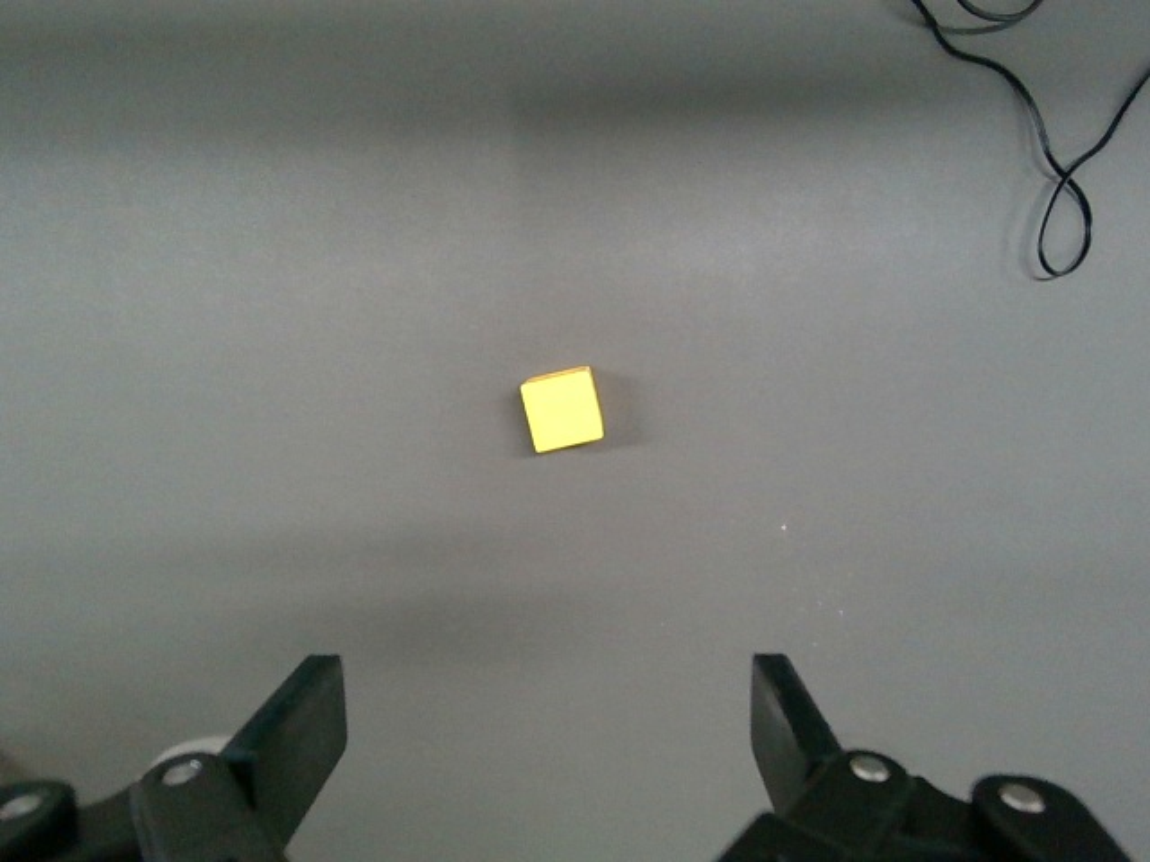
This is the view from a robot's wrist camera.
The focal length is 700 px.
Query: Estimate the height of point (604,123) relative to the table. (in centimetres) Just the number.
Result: 0.0
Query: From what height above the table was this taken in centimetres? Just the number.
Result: 54.0
